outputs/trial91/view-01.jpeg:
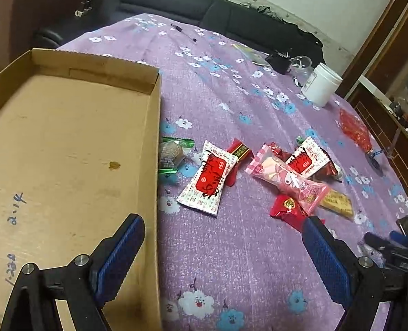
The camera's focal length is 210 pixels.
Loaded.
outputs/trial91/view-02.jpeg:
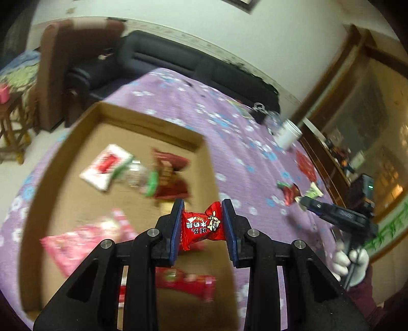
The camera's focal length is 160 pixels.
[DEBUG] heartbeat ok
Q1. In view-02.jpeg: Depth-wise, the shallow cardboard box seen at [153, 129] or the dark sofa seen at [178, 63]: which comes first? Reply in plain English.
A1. The shallow cardboard box, by the look of it.

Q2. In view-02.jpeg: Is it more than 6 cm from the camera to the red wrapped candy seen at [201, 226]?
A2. Yes

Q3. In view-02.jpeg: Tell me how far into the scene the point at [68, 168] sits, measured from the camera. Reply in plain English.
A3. About 14.4 cm.

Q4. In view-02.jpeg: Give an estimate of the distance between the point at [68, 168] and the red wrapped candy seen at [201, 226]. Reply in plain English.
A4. Somewhere around 17.7 cm.

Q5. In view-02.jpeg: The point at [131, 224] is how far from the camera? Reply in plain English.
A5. I'd say 15.3 cm.

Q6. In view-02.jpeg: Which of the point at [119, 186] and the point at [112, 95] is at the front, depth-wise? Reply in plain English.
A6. Closer: the point at [119, 186]

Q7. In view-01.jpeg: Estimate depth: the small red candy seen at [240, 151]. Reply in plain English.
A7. 23.7 cm or so.

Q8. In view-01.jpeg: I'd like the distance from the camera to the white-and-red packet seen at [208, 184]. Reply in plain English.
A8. Close to 19.5 cm.

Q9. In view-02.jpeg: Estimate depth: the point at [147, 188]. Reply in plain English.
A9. 18.9 cm from the camera.

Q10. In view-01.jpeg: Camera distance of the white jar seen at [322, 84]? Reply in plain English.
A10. 47.4 cm or so.

